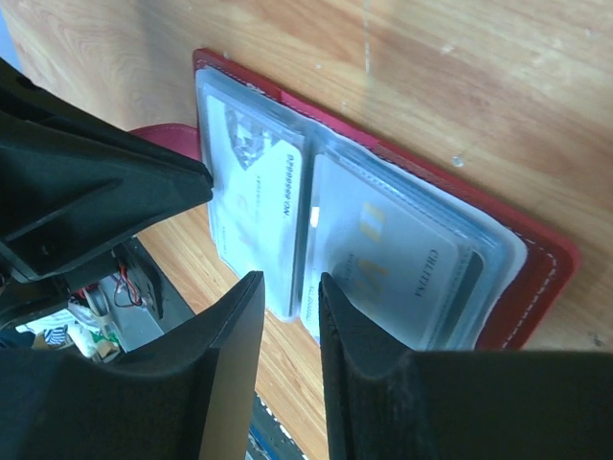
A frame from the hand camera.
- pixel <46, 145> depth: 146 mm
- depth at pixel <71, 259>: 173 mm
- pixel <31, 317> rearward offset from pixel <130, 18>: 168 mm
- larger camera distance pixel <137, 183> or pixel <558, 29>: Pixel <137, 183>
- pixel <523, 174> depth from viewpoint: 92 mm
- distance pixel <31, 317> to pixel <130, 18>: 305 mm
